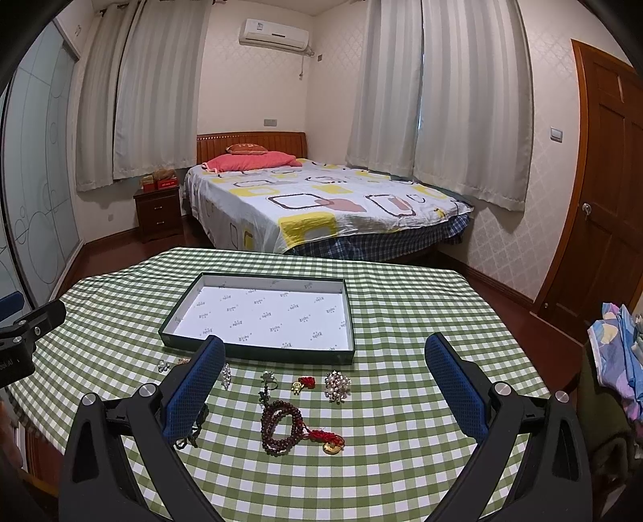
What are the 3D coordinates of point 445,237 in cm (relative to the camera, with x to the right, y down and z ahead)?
(75.2, -19.8, 141.3)

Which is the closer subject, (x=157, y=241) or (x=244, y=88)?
(x=157, y=241)

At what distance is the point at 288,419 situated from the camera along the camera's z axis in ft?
0.899

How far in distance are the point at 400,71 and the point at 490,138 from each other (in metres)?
0.957

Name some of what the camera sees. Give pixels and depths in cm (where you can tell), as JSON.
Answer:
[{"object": "pearl cluster brooch", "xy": [336, 385], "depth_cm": 31.4}, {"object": "silvery ring", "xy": [268, 380]}, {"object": "dark red bead bracelet", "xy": [281, 427]}]

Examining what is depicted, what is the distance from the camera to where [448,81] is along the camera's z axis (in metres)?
1.238

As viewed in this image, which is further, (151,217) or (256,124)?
(256,124)

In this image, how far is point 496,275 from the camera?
148.3 cm

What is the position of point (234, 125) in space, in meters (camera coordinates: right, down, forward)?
(-1.006, -1.595, 2.281)

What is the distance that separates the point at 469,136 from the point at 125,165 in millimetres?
2854

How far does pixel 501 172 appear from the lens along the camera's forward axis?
1.196 meters

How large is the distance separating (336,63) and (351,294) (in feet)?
9.159

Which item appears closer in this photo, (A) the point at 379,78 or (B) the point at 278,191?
(B) the point at 278,191

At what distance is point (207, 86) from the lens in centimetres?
186.0

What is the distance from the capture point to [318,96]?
2.422 m

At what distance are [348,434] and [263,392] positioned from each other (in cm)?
13.0

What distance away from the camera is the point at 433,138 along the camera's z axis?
4.975 ft

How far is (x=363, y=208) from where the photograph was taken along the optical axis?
3.314ft
